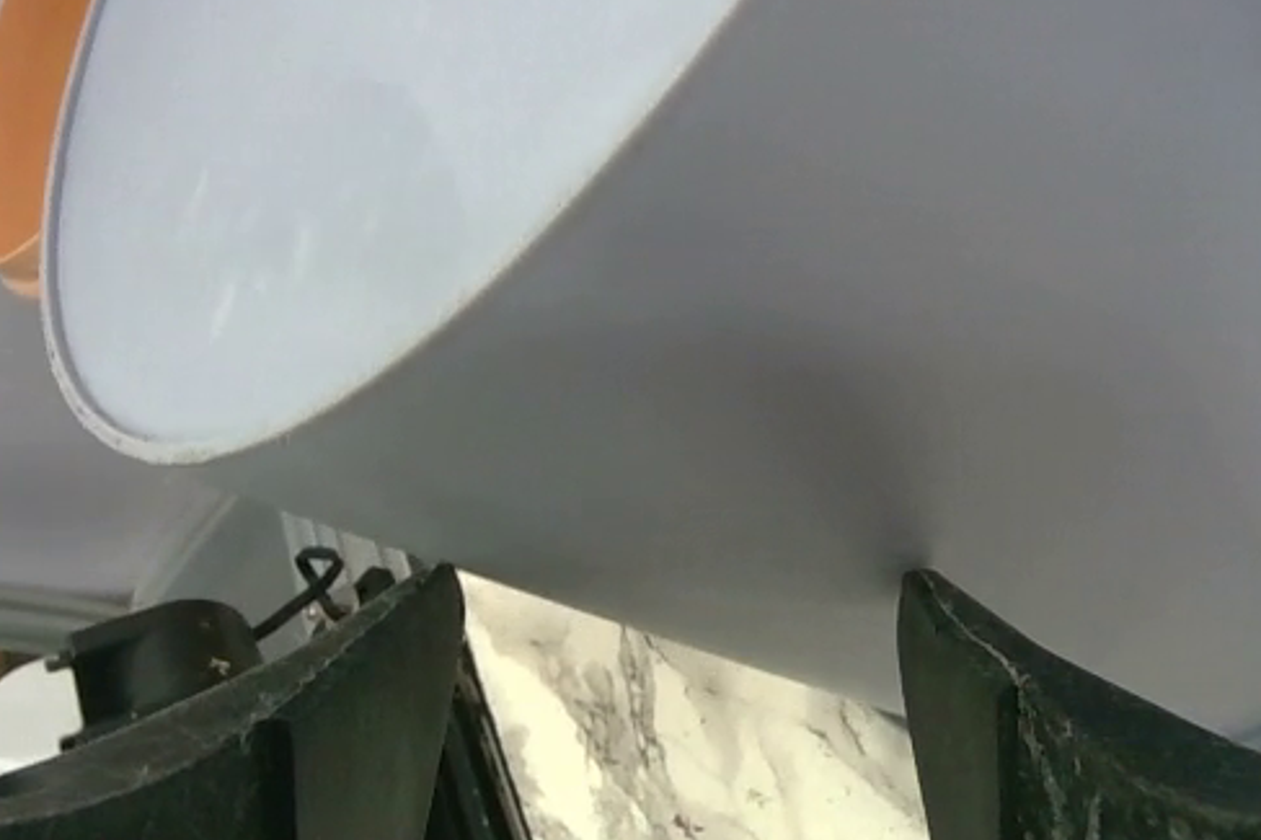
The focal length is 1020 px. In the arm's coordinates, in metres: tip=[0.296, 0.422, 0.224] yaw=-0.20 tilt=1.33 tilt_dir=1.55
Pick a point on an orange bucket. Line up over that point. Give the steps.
Orange bucket: at (9, 130)
Going straight down, the gripper lands at: (673, 594)
Gap right in the image ≈ -0.275 m
Gap up in the image ≈ 0.210 m
Image right, in the arm's axes = (cos(yaw), sin(yaw)) = (cos(-0.20), sin(-0.20)) = (0.980, -0.199)
Image up, in the arm's axes = (-sin(yaw), cos(yaw)) = (0.199, 0.980)
Move = gap right * image right + gap up * image up = -0.275 * (0.980, -0.199) + 0.210 * (0.199, 0.980) = (-0.228, 0.261) m
Target = tip + move = (0.296, 0.422) + (-0.228, 0.261) = (0.068, 0.683) m
Length of the move = sqrt((-0.228)^2 + 0.261^2) = 0.347 m
Lined up to begin with (within 0.02 m)? 0.347 >= 0.02, so no
